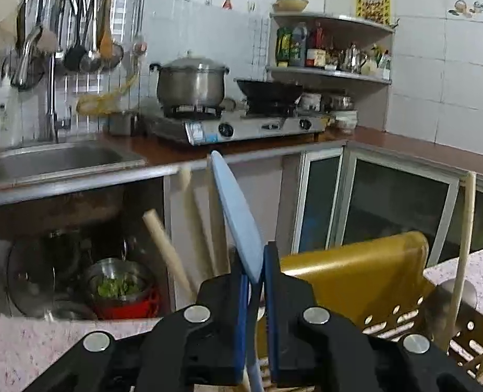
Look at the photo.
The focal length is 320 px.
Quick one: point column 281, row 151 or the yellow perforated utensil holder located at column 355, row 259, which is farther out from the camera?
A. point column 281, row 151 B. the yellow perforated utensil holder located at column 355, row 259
A. point column 281, row 151
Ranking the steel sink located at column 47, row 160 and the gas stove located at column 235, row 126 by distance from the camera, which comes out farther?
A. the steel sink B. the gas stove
B. the gas stove
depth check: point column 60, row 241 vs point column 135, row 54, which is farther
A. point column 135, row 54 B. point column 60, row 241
A. point column 135, row 54
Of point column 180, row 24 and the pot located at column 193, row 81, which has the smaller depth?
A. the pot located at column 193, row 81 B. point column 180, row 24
A. the pot located at column 193, row 81
